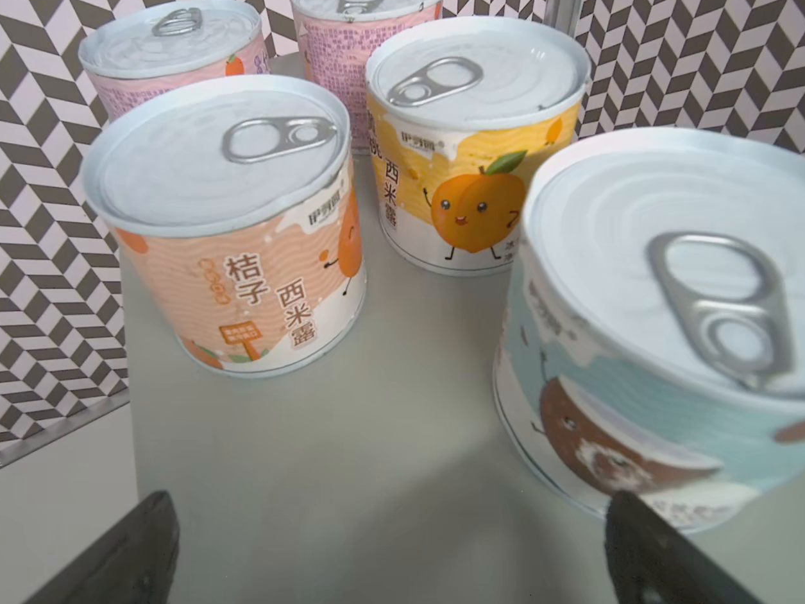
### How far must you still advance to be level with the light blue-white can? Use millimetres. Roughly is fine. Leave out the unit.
6

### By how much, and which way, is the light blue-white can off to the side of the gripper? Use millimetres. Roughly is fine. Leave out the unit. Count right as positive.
65

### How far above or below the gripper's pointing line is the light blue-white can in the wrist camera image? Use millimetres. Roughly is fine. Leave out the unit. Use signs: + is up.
47

